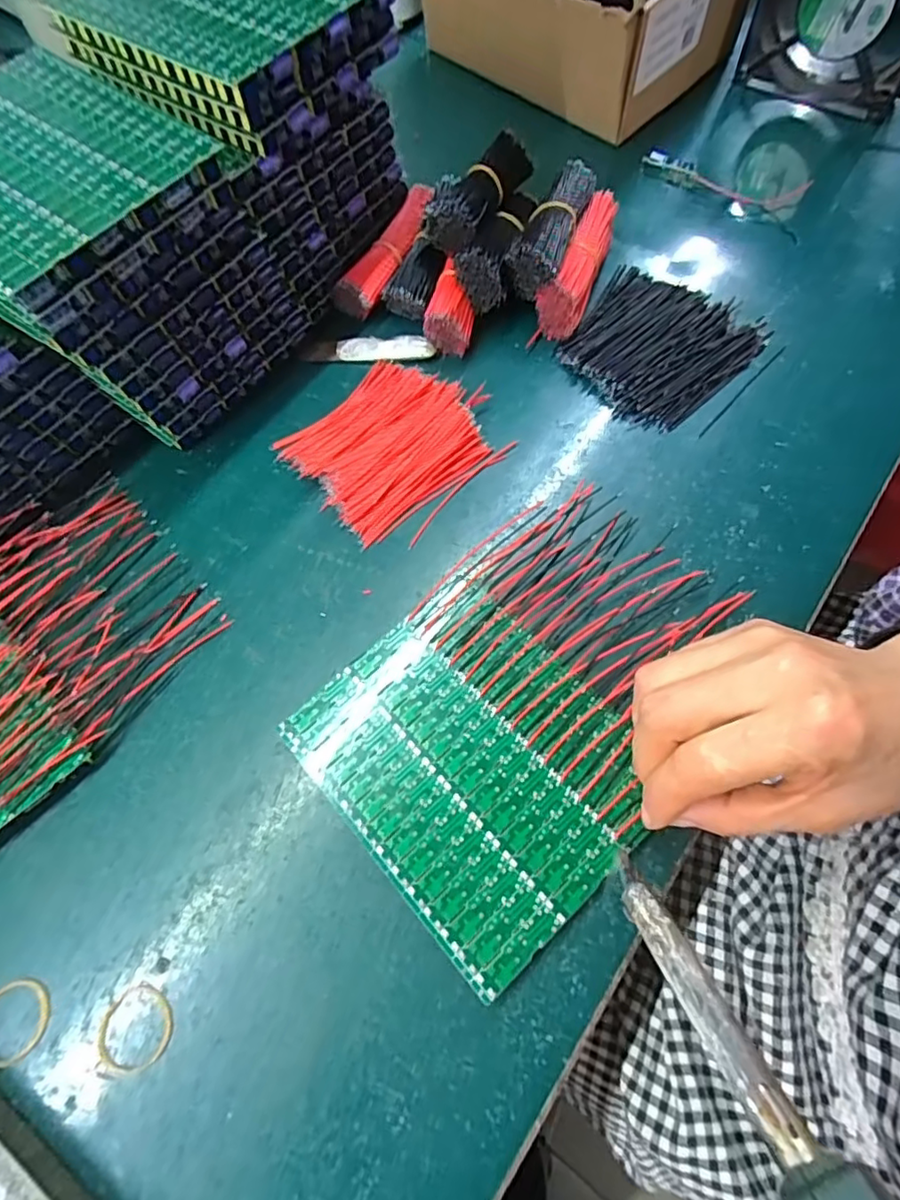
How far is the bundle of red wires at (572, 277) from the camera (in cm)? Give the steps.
Endpoints: (605, 190), (546, 339)
Physical size ~ 10.7 cm
Size in pixels = sqrt((605 - 546)**2 + (339 - 190)**2) = 160 px
Focal length ~ 580 px
Distance from the camera = focal length * physical size / size in pixels = 580 * 10.7 / 160 = 38.8 cm
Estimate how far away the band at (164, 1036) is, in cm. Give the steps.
Endpoints: (134, 984), (134, 1074)
Physical size ~ 3.8 cm
Size in pixels = 1074 - 984 = 90 px
Distance from the camera = focal length * physical size / size in pixels = 580 * 3.8 / 90 = 24.5 cm
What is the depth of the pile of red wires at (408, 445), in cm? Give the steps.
Endpoints: (328, 505), (480, 389)
Physical size ~ 11.7 cm
Size in pixels = sqrt((480 - 328)**2 + (505 - 389)**2) = 191 px
Distance from the camera = focal length * physical size / size in pixels = 580 * 11.7 / 191 = 35.5 cm
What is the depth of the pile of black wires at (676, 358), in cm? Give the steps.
Endpoints: (605, 286), (729, 382)
Physical size ~ 10.1 cm
Size in pixels = sqrt((729 - 605)**2 + (382 - 286)**2) = 157 px
Distance from the camera = focal length * physical size / size in pixels = 580 * 10.1 / 157 = 37.3 cm
